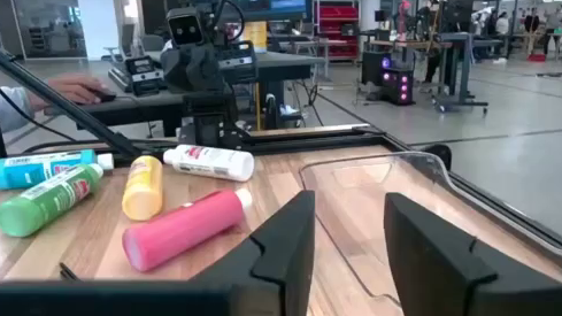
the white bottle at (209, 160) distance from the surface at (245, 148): 13 cm
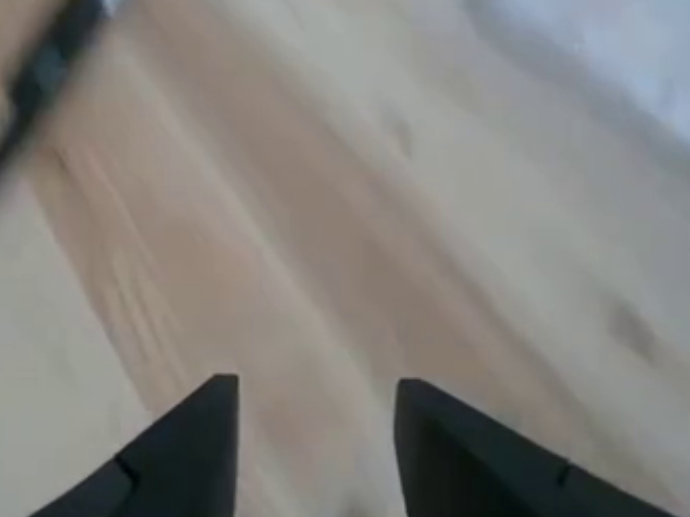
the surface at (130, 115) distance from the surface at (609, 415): 14 cm
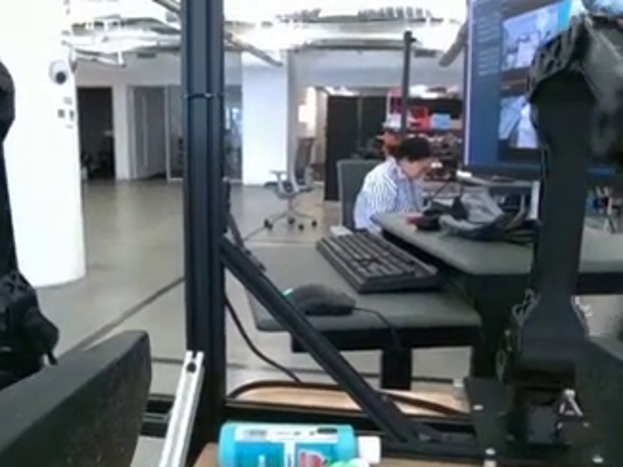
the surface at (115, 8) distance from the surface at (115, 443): 555 cm
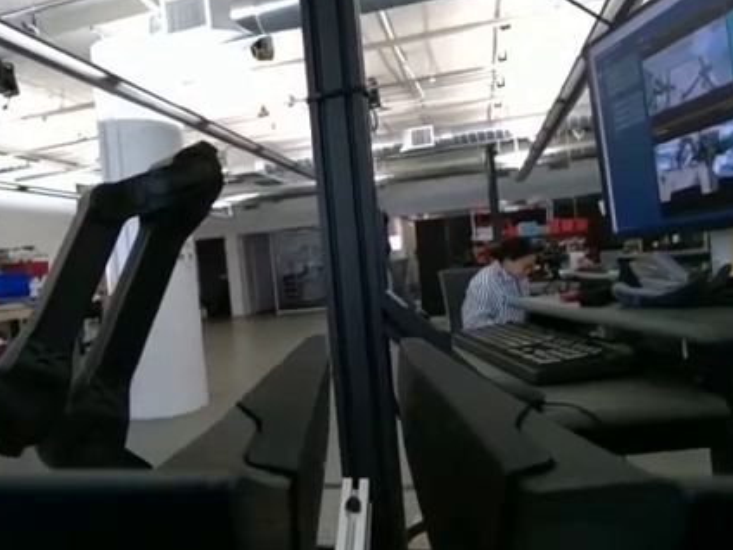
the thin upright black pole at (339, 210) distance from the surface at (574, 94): 501 cm
